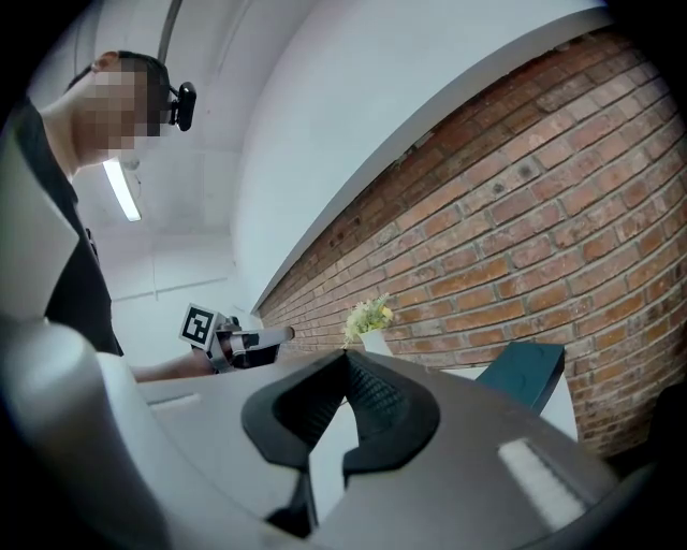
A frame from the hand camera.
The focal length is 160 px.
depth order the spot at pixel [375, 124] vs the spot at pixel [202, 299] - farther: the spot at pixel [202, 299]
range to the spot at pixel [249, 215]: 137.6 cm
more distant: the spot at pixel [470, 310] or the spot at pixel [250, 302]: the spot at pixel [250, 302]
